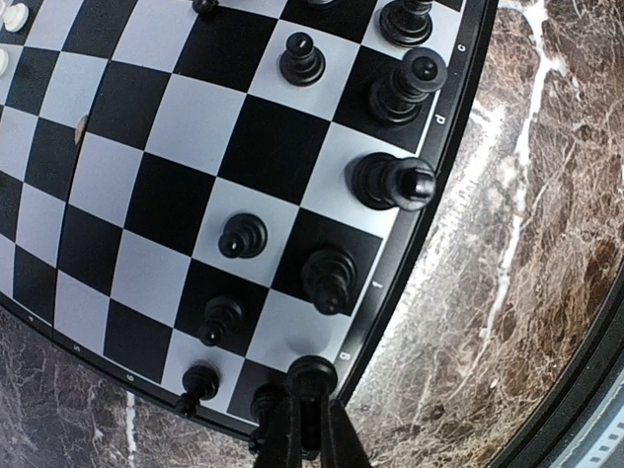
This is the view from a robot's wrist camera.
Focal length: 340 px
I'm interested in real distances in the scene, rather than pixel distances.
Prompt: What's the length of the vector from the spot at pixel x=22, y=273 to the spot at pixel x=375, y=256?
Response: A straight line from the spot at pixel x=22, y=273 to the spot at pixel x=375, y=256 would be 16.7 centimetres long.

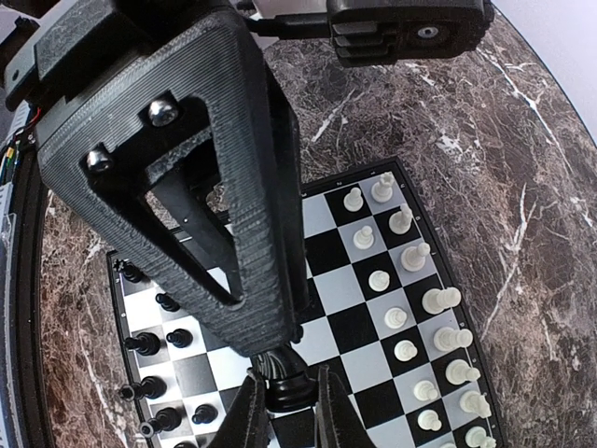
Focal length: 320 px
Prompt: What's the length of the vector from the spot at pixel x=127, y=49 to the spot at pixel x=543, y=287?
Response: A straight line from the spot at pixel x=127, y=49 to the spot at pixel x=543, y=287 would be 34.7 centimetres long.

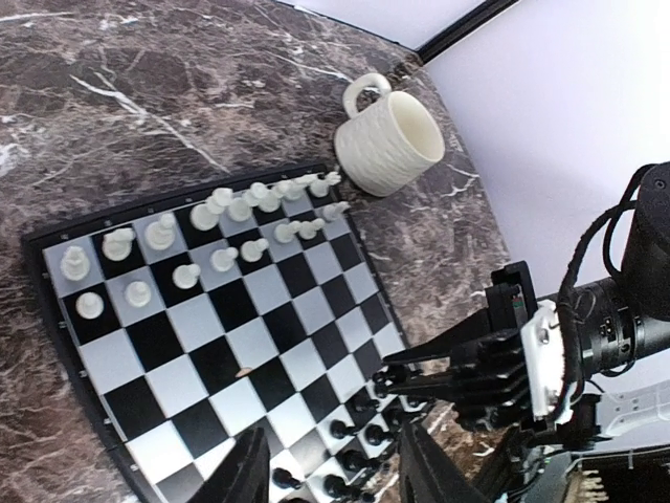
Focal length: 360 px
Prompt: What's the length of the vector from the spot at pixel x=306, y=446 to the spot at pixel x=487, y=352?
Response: A straight line from the spot at pixel x=306, y=446 to the spot at pixel x=487, y=352 would be 18.6 centimetres long.

